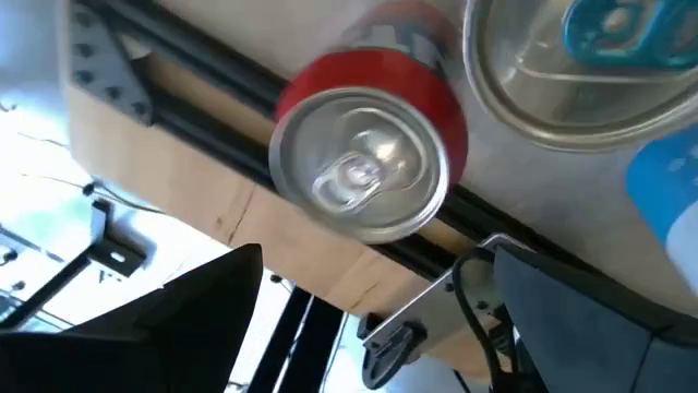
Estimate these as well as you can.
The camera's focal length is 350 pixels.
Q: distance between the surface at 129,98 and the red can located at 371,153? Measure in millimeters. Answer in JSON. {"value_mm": 226}
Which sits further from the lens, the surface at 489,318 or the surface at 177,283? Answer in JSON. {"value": "surface at 489,318"}
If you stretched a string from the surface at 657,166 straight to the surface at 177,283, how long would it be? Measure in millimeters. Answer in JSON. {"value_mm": 223}
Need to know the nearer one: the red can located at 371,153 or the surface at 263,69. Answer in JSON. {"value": "red can located at 371,153"}
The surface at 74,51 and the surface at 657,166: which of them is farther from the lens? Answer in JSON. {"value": "surface at 74,51"}
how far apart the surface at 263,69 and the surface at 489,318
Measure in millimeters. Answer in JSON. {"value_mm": 248}
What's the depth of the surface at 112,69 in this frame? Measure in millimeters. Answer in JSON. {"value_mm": 239}
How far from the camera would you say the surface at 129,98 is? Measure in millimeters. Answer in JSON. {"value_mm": 251}
